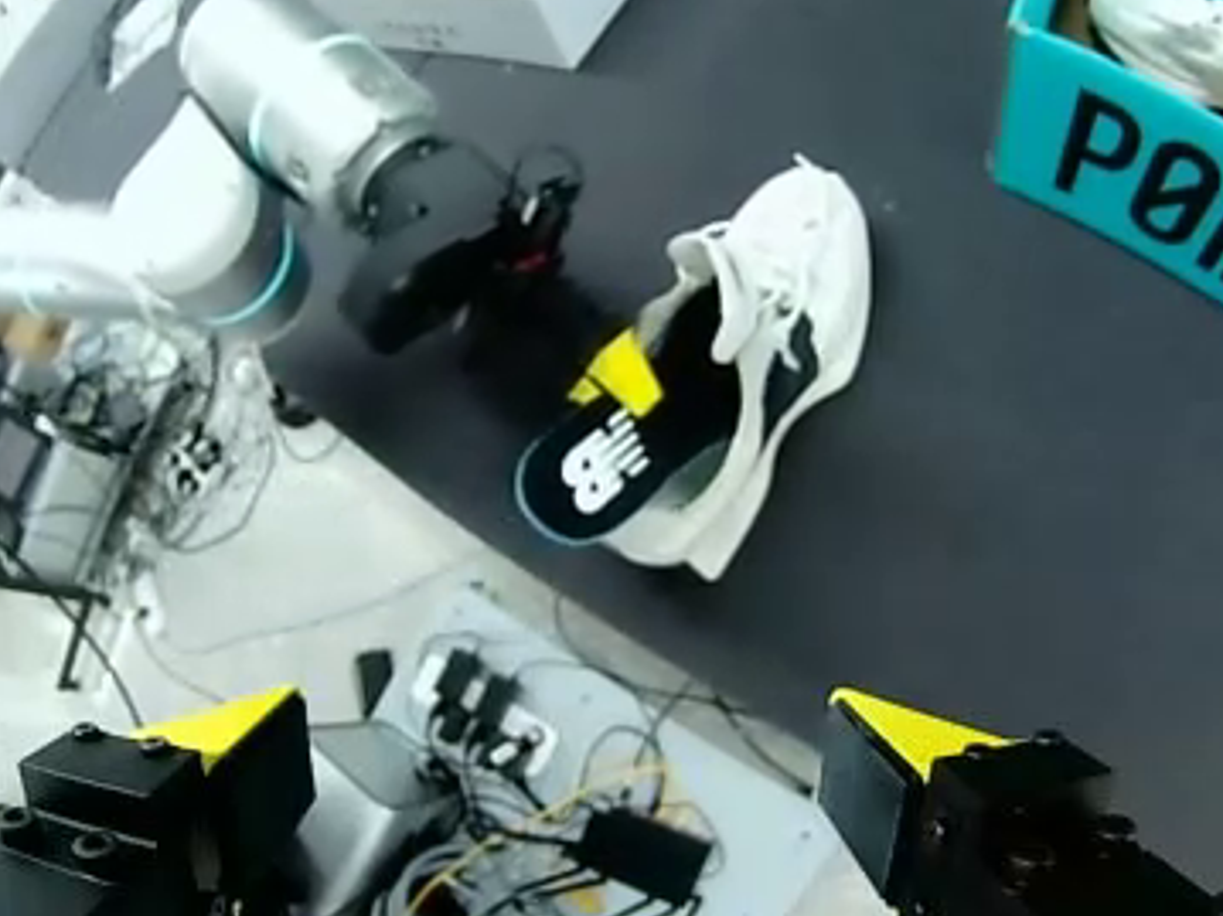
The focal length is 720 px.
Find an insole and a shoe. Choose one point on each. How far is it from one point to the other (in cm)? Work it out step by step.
Insole: pixel (608, 461), depth ≈ 35.0 cm
Shoe: pixel (751, 342), depth ≈ 37.4 cm
Difference in the image plane ≈ 10.0 cm
Depth difference = 37.4 - 35.0 = 2.4 cm
Distance = √(difference in the image plane² + depth difference²) = √(10.0² + 2.4²) = 10.3 cm
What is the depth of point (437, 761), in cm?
114.7
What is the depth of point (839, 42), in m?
0.517
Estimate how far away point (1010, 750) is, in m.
0.080
